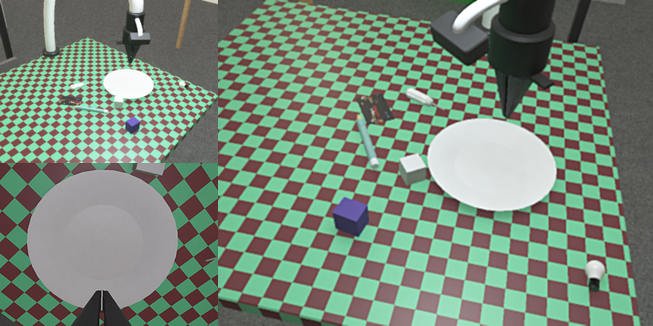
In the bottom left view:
Q: What's the straight distance from the plate near [102, 238] over to the spot at [199, 258]? Tell me briefly.
A: Just about 16.1 cm.
Q: I'd like the distance from the camera to the spot at [206, 320]. Tell me briefly.
A: Roughly 34.0 cm from the viewpoint.
Q: I'm wondering how far the spot at [80, 290] is from the spot at [212, 269]. Tell me briefly.
A: My estimate is 21.9 cm.
Q: Can you tell how far the plate near [102, 238] is from the camera? Tell me briefly.
A: About 27.1 cm.
Q: More than 15 cm between the camera and the spot at [199, 258]?
A: Yep
Q: Need the farther of the spot at [74, 306] and the spot at [23, 204] from the camera. Tell me briefly.
A: The spot at [74, 306] is more distant.
Q: What is the depth value of the spot at [212, 269]? Tell me briefly.
A: 30.2 cm, roughly.
